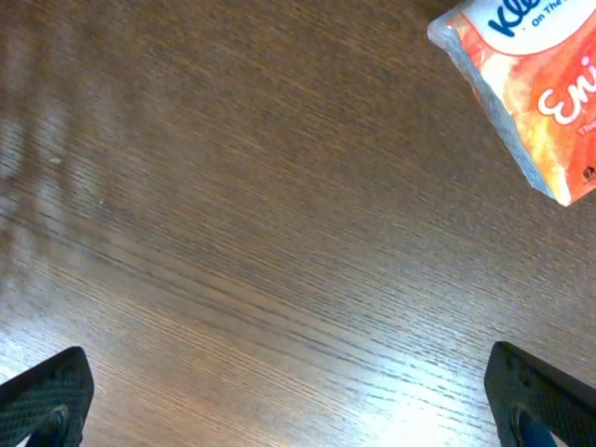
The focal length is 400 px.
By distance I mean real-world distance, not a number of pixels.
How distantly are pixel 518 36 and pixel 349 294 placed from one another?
120 millimetres

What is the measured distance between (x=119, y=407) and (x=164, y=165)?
0.15m

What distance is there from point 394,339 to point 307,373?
0.05 meters

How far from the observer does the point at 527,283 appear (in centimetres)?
17.6

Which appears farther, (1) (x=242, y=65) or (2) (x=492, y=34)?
(1) (x=242, y=65)

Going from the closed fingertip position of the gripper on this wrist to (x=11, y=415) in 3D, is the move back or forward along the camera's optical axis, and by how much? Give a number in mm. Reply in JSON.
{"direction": "back", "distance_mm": 27}

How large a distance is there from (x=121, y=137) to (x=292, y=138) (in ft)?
0.25

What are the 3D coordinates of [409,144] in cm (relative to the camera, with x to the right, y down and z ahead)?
(4.4, -3.2, 16.2)

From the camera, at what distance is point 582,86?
118mm

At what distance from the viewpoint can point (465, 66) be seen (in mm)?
139

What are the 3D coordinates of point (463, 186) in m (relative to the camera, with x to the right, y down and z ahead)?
(0.067, -0.015, 0.165)

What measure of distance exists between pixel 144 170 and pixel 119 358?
0.11 meters

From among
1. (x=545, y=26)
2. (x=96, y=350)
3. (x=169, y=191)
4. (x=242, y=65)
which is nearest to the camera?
(x=545, y=26)

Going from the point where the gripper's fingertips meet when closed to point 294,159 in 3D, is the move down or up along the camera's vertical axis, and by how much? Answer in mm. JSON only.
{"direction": "up", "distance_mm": 61}

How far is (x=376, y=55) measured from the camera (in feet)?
0.50

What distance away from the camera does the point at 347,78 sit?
0.16 meters

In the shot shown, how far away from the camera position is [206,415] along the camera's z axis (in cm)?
22.8

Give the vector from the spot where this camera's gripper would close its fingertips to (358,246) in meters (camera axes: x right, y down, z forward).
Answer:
(0.029, -0.024, 0.085)

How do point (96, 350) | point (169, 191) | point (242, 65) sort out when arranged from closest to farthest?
point (242, 65) → point (169, 191) → point (96, 350)

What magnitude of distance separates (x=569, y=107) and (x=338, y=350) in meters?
0.14

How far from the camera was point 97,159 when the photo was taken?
181mm

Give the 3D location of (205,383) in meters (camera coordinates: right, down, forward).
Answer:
(-0.051, 0.087, 0.219)

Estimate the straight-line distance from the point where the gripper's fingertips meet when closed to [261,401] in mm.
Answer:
140

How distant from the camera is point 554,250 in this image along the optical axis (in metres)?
0.17

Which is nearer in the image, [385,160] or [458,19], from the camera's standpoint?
[458,19]

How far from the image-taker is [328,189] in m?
0.17
